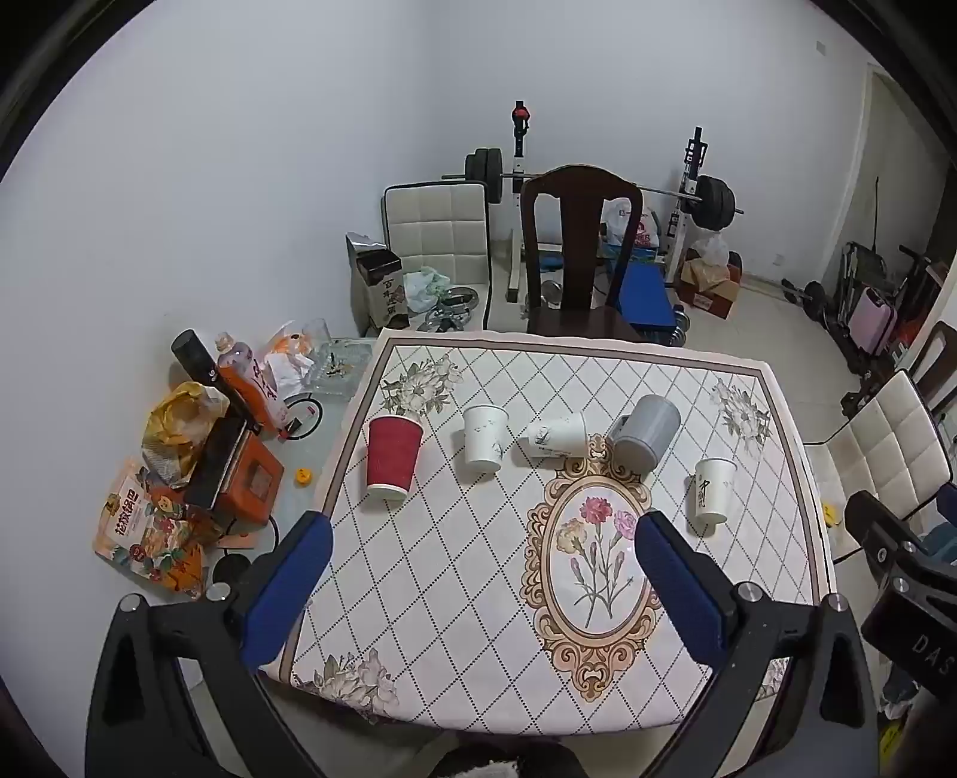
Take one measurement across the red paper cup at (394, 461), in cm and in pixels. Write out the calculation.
Actual size ≈ 7.5 cm
Edge pixels: (367, 456), (415, 466)
Apparent size = √((415 - 367)² + (466 - 456)²) = 49 px
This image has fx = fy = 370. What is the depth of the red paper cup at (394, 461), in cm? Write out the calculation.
Depth = focal length · actual size / apparent size = 370 · 7.5 / 49 = 56.6 cm
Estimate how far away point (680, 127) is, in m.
1.544
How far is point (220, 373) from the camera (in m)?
0.509
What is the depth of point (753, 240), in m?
2.037
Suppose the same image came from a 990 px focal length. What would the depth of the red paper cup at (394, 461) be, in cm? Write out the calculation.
Depth = focal length · actual size / apparent size = 990 · 7.5 / 49 = 151.5 cm
